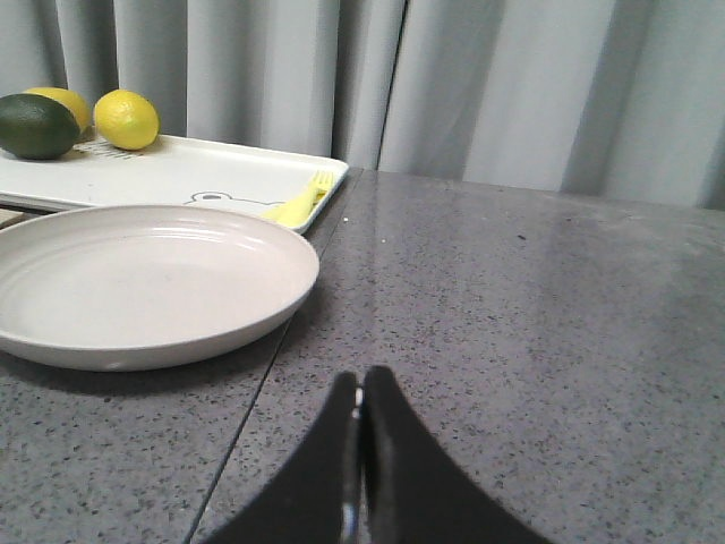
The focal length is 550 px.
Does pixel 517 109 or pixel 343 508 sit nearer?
pixel 343 508

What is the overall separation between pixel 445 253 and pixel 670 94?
356 mm

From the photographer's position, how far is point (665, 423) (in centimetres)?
25.4

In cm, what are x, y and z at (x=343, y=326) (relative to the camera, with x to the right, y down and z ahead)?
(-1.3, 3.8, 31.6)

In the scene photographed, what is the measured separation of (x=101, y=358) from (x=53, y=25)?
0.62 m

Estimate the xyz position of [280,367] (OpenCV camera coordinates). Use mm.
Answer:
(-42, 53, 274)

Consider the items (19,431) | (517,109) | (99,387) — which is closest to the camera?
(19,431)

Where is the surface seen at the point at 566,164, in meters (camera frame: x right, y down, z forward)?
(0.230, -0.109, 0.638)

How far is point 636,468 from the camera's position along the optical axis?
8.87 inches

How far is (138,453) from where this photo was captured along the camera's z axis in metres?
0.21

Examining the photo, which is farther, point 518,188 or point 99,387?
point 518,188

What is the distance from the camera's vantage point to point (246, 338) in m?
0.26

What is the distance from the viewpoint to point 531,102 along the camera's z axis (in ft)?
2.04

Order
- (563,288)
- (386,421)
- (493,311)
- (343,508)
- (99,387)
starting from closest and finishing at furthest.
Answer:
(343,508) → (386,421) → (99,387) → (493,311) → (563,288)

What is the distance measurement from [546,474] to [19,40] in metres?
0.75

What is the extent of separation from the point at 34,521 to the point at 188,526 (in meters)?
0.05

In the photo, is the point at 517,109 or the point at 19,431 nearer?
the point at 19,431

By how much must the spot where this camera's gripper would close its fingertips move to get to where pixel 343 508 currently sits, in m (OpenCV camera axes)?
(-0.003, -0.002, -0.049)

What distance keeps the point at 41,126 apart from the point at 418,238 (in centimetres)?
38.8

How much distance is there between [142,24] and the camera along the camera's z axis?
635mm

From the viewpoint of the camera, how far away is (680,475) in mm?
223

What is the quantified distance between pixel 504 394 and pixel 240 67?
1.711 feet

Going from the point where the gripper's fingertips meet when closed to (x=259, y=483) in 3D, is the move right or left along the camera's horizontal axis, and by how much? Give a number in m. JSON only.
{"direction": "left", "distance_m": 0.039}

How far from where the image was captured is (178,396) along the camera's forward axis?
0.814ft

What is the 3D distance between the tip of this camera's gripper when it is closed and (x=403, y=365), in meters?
0.17

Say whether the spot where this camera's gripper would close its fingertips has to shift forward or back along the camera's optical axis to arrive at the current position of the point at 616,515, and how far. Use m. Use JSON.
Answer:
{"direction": "forward", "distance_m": 0.085}

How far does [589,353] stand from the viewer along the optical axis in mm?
310
